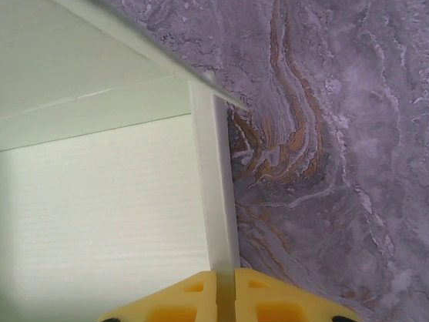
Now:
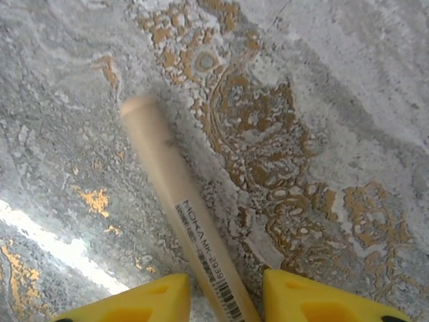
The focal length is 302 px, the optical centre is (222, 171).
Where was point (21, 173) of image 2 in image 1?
out of view
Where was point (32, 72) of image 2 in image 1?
out of view
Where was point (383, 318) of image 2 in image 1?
on the gripper
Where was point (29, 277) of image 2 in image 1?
out of view
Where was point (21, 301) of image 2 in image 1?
out of view
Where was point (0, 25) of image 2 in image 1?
out of view
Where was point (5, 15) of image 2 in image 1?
out of view
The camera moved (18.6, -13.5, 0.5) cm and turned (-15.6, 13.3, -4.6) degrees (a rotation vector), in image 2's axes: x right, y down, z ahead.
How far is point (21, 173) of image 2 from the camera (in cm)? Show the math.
Same point in image 1: out of view, so can't triangulate
Estimated depth: about 9.3 cm
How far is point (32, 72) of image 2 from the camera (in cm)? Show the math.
Same point in image 1: out of view, so can't triangulate
Estimated depth: about 8.7 cm
